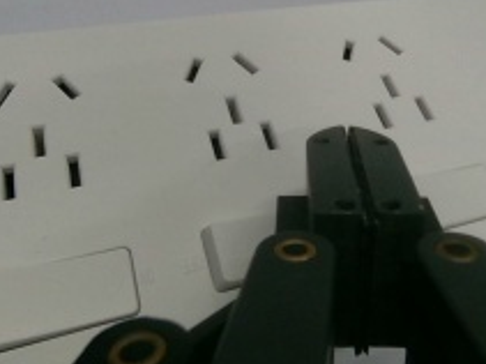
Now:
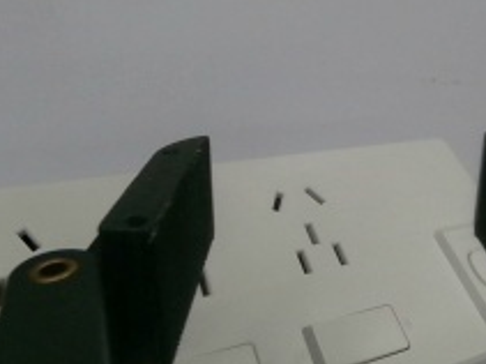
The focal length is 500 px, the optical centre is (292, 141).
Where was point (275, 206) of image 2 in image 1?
[345, 55]
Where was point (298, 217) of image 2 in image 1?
[373, 68]
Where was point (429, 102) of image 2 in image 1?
out of view
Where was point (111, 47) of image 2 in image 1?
out of view
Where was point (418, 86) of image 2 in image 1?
out of view
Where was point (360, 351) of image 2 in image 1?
[454, 211]
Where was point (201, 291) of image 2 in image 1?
[267, 145]
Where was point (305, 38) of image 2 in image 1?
out of view
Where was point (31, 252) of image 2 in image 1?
[70, 100]
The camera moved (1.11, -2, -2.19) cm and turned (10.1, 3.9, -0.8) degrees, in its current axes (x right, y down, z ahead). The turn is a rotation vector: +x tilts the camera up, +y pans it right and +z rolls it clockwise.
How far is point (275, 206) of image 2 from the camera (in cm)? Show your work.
In image 1: (345, 55)
Lens distortion: small
Without the rotation = (345, 55) rotated by (-10.1, -3.9, 0.8) degrees = (311, 145)
Parallax in y = 145 - 206 = -61 px
Pixels from centre = 145 - 141 = 4 px
Depth = (focal length * move down - pixels from centre * move ahead) / parallax = (500 * (-2) - 4 * (-2.19)) / (-61) = (-1000 - (-8.76)) / (-61) = -991.24 / (-61) = 16.2 cm
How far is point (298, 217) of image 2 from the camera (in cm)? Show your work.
In image 1: (373, 68)
Lens distortion: small
Without the rotation = (373, 68) rotated by (-10.1, -3.9, 0.8) degrees = (338, 158)
Parallax in y = 158 - 217 = -59 px
Pixels from centre = 158 - 141 = 17 px
Depth = (focal length * move down - pixels from centre * move ahead) / parallax = (500 * (-2) - 17 * (-2.19)) / (-59) = (-1000 - (-37.23)) / (-59) = -962.77 / (-59) = 16.3 cm
